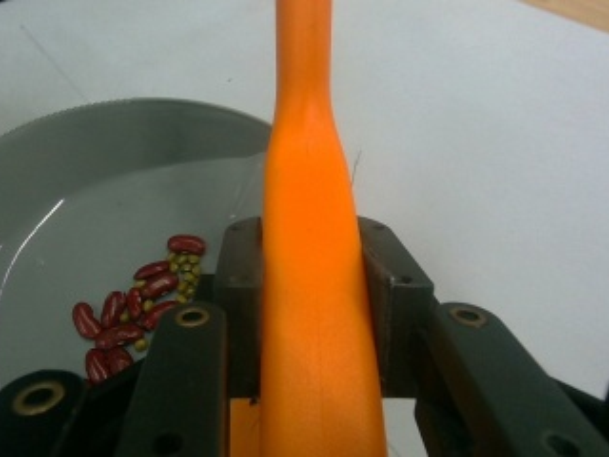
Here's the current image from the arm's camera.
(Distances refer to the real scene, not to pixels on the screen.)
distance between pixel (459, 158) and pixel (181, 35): 207 millimeters
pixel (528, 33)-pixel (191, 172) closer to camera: pixel (191, 172)
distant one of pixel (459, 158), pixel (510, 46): pixel (510, 46)
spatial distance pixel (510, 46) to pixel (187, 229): 245 millimeters
